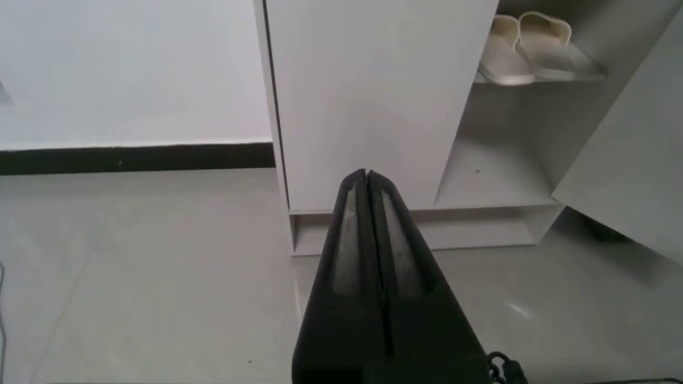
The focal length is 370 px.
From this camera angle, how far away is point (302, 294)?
2.262 ft

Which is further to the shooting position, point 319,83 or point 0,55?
point 0,55

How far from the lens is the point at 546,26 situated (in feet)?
1.98

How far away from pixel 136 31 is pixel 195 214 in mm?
369

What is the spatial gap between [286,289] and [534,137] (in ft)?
1.92

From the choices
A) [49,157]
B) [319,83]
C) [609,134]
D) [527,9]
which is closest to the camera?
[319,83]

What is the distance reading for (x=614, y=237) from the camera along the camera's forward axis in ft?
2.66

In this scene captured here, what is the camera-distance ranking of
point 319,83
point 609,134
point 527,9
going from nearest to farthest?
point 319,83, point 609,134, point 527,9

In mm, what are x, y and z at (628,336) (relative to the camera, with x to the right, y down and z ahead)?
(530, 267, 679)

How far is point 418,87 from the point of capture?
1.528 feet

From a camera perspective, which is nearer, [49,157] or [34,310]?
[34,310]

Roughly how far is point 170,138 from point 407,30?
0.62 m

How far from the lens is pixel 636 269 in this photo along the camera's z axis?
0.77m

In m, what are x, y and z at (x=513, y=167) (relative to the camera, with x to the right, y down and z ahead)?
(0.340, -0.049, 0.733)

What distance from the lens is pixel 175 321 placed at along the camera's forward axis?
64.7 centimetres

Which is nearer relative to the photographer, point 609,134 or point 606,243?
point 609,134

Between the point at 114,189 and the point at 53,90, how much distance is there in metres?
0.23

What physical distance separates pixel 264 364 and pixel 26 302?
462mm

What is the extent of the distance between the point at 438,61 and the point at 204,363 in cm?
58.3

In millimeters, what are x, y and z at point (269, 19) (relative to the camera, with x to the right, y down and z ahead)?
(-75, -180, 386)

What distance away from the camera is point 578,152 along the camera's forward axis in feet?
2.07

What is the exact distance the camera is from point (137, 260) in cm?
72.6

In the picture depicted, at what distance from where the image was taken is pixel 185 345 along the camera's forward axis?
24.49 inches
